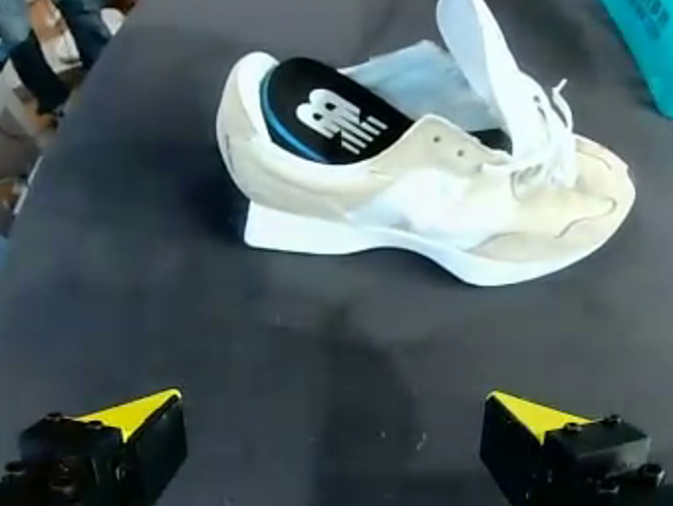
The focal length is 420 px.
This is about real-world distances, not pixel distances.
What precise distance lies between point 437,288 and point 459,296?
0.052ft

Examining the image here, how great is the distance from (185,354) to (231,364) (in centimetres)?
3.2

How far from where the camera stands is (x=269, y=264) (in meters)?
0.282

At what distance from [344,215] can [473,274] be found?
0.096 m

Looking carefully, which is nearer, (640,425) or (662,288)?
(640,425)

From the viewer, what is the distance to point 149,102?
0.349 m

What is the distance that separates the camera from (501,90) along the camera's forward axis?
155 mm

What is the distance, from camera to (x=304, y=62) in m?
0.216

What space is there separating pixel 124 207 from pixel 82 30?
47.59 inches

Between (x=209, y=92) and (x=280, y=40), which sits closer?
(x=209, y=92)

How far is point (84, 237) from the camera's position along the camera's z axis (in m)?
0.292

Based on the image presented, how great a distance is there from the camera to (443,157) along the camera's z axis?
20.0 centimetres

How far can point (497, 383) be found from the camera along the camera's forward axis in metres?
0.248

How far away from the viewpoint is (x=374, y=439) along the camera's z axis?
0.772 ft

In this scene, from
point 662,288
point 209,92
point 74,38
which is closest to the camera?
point 662,288

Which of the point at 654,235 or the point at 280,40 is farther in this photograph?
the point at 280,40

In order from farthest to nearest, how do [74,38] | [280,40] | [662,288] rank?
1. [74,38]
2. [280,40]
3. [662,288]

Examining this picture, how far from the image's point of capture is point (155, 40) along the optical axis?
391 millimetres

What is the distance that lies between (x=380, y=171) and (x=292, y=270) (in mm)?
104

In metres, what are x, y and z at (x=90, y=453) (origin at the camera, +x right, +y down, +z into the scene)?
(-0.045, 0.037, 0.061)

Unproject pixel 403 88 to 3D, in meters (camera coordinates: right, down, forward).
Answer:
(0.042, -0.102, 0.242)

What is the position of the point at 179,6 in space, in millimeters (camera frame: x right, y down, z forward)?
(-190, -299, 418)

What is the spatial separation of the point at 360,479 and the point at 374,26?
1.337 ft
